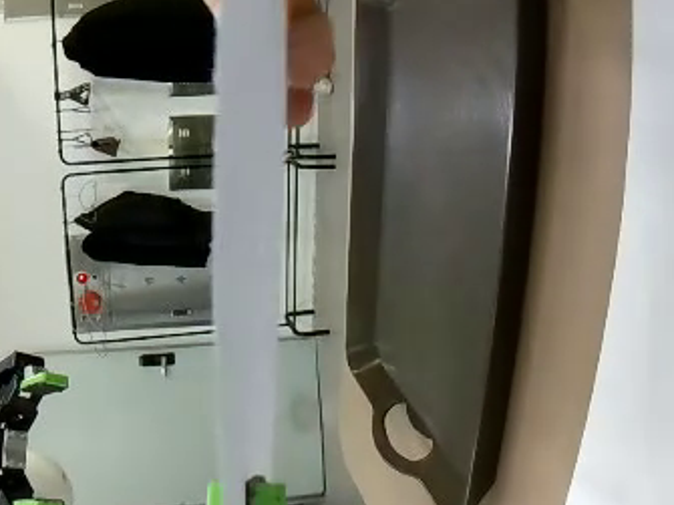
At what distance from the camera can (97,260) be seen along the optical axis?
413.8cm

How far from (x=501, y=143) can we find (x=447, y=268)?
12.6cm

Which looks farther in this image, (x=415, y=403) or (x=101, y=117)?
(x=101, y=117)

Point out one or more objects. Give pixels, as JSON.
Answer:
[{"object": "sheet", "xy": [244, 204]}]

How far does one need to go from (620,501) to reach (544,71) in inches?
9.46

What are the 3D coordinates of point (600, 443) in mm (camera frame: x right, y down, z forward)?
(145, 100, 368)

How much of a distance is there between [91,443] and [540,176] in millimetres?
4756

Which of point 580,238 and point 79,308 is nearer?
point 580,238

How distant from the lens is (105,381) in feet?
14.894

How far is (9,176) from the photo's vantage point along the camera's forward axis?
3.982 m

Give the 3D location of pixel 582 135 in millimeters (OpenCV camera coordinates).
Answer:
(134, -64, 377)

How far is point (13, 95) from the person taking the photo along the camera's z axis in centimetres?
386.8

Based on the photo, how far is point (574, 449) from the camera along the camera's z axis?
1.290ft

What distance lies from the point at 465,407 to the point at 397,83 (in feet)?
0.934

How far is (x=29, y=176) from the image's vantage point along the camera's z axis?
401.7 centimetres

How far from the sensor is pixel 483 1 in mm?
461

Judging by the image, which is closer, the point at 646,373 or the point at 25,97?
the point at 646,373

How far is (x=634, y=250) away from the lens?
1.113 feet
